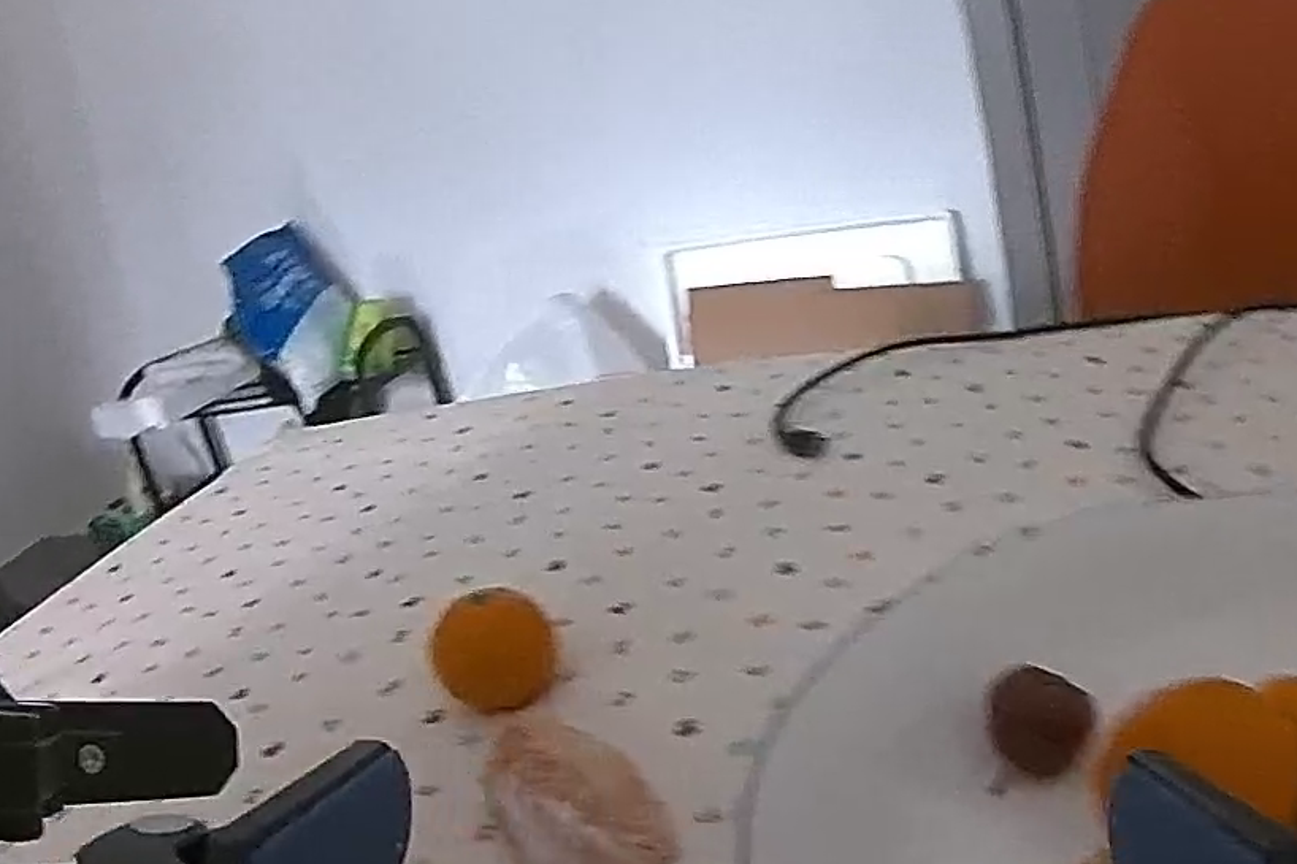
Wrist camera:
Input: Looking at the orange near [495, 655], how wide is it?
a. 4 cm
b. 7 cm
c. 14 cm
d. 26 cm
Output: a.
Input: How far does the camera sit from the orange near [495, 655]?
a. 34 cm
b. 24 cm
c. 11 cm
d. 16 cm
Output: a.
